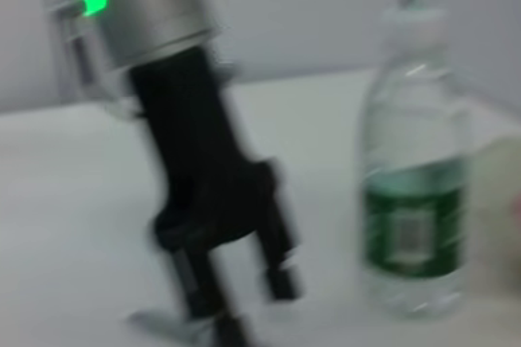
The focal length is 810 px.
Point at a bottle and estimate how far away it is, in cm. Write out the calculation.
Location: (416, 144)
Endpoints: (416, 8), (416, 316)
Apparent span = 316 - 8 = 308 px
True span ~ 17.9 cm
Depth = focal length * true span / apparent span = 810 * 17.9 / 308 = 47.1 cm
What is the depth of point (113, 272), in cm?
54.7
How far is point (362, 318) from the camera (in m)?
0.48
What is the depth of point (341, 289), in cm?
51.6
